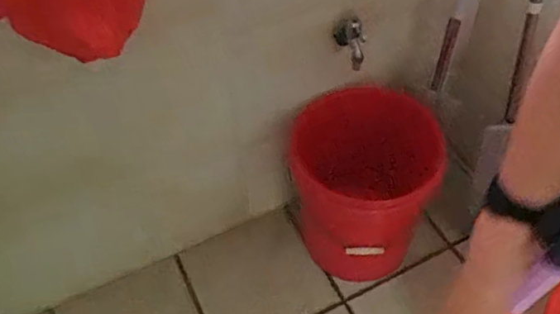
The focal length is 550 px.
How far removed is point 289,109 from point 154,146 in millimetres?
309

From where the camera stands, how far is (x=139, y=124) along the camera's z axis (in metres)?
1.040

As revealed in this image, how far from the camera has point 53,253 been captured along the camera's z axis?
45.23 inches

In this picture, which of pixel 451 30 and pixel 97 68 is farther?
pixel 451 30

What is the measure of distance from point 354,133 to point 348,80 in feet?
0.394

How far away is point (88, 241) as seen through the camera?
3.845 feet

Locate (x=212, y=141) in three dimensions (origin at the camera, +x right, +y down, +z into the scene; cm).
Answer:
(-14.5, -3.3, 116.8)

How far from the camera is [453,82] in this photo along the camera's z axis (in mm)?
1217

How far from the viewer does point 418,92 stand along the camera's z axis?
1218 millimetres

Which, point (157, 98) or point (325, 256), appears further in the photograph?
point (325, 256)

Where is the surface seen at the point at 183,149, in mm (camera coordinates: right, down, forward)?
(-202, -16, 1147)

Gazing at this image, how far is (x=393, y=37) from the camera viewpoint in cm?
117.2

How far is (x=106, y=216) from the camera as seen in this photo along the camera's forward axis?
115.1 centimetres

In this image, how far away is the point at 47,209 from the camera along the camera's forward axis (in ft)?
3.495

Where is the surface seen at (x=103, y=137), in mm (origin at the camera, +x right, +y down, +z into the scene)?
(-329, -36, 1028)

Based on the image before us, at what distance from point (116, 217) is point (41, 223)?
0.148 m

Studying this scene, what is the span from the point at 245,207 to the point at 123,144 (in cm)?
39.7

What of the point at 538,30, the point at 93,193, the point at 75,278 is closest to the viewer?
the point at 538,30

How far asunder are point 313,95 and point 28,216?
2.070ft

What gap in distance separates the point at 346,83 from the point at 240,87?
263mm

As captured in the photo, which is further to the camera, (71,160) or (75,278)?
(75,278)

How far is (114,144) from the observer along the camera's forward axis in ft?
3.450

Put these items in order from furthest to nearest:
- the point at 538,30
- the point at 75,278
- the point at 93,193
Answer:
the point at 75,278 > the point at 93,193 > the point at 538,30
